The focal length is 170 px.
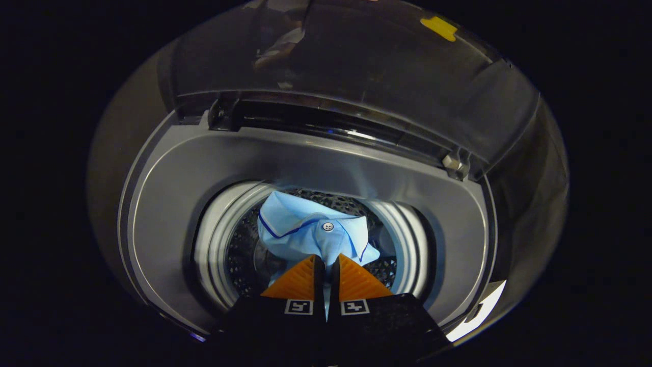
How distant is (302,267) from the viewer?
11.4cm

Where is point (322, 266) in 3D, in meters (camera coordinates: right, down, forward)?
(-0.005, 0.069, 0.121)

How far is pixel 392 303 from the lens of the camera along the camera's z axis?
2.39 inches

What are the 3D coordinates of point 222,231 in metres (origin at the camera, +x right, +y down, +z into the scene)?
(-0.115, 0.051, 0.150)

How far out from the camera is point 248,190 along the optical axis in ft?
0.572

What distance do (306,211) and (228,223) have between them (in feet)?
0.294

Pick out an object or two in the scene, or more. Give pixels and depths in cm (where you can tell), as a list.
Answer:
- drum [224,239]: 14.9 cm
- open washing machine [168,204]
- light blue shirt [305,229]: 15.4 cm
- lid [356,66]
- white button [328,226]

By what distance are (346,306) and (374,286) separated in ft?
0.102

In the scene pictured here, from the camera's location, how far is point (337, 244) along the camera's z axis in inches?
5.51

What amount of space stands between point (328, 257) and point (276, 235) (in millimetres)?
58

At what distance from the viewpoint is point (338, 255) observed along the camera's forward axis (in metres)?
0.133

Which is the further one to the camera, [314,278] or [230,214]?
[230,214]

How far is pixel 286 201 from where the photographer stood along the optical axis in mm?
170

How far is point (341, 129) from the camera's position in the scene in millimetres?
146

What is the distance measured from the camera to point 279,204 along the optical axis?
0.170 metres

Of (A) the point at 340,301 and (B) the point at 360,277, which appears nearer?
(A) the point at 340,301
